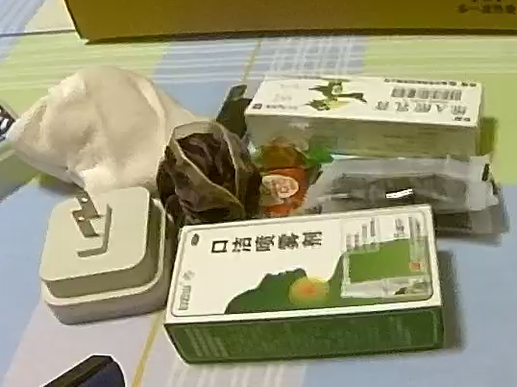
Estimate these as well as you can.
If the frame stays fixed, which way must the picture move to put the white cloth seen at column 98, row 131 in the centre, left or right?
right
Suppose a robot drags the white cloth seen at column 98, row 131 a little to the left. Relative to the image, is that toward the centre or away from the centre?
away from the centre
